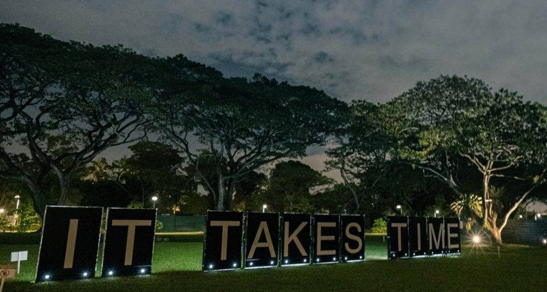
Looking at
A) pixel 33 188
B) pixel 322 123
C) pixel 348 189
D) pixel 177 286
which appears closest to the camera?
pixel 177 286

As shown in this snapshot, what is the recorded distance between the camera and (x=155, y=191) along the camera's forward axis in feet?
162

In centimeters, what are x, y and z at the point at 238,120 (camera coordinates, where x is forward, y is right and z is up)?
(2630, -238, 170)

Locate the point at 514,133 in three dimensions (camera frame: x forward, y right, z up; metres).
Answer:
(24.39, 15.00, 0.80)

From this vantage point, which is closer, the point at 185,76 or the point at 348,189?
the point at 185,76

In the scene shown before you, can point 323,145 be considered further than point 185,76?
Yes

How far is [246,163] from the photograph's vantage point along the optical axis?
2985 centimetres

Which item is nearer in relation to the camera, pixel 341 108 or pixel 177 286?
pixel 177 286

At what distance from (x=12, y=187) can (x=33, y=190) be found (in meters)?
23.3

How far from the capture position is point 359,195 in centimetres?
4125

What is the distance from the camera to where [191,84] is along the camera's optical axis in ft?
80.5

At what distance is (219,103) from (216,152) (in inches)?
221

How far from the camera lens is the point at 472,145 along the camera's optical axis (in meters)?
25.4

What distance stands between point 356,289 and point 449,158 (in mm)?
27774

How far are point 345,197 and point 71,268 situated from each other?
138 feet

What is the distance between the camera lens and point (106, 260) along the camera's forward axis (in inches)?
361

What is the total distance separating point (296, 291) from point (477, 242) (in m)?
22.4

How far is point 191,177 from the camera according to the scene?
48523 mm

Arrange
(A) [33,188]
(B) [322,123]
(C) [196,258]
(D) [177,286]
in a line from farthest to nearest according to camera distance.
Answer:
(B) [322,123] → (A) [33,188] → (C) [196,258] → (D) [177,286]

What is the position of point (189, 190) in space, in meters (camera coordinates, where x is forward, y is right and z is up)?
(49.56, -10.58, -5.59)

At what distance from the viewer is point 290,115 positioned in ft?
90.1

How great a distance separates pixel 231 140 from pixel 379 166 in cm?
1580

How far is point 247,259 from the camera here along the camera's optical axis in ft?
36.1
